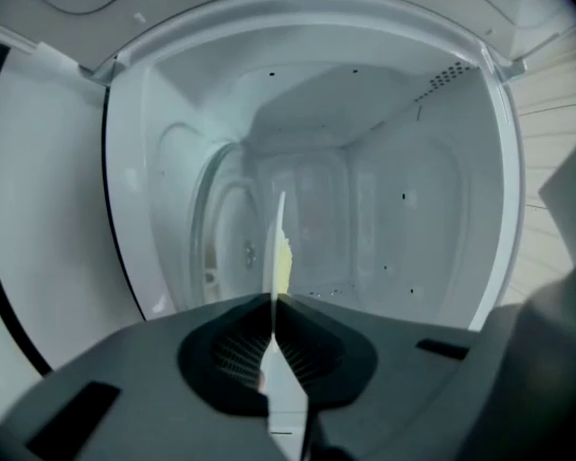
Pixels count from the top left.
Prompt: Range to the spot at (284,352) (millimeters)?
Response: 102 mm

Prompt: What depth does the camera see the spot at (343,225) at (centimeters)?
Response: 29.8 cm

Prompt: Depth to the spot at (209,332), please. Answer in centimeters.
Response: 6.3 cm

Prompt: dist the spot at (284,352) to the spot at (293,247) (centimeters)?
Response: 21.1 cm

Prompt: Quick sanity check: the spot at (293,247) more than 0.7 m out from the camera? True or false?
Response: false

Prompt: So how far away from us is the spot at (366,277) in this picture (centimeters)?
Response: 27.5 cm

